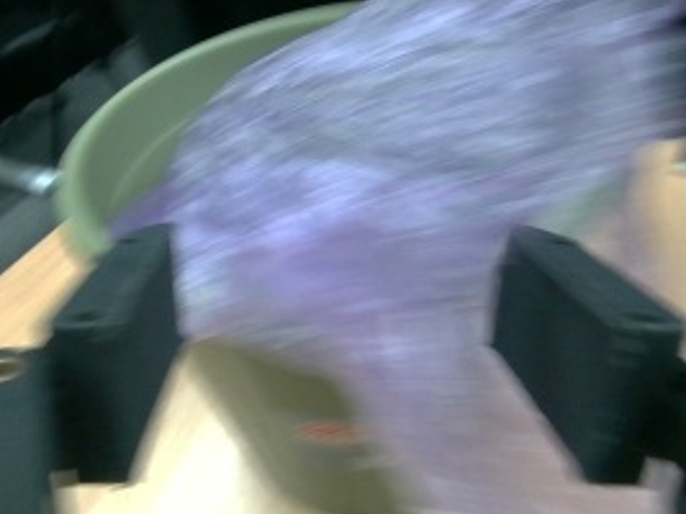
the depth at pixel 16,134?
2004 millimetres
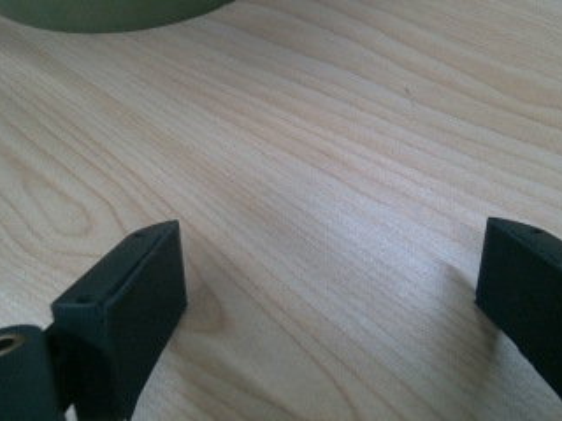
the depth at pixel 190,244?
111 millimetres
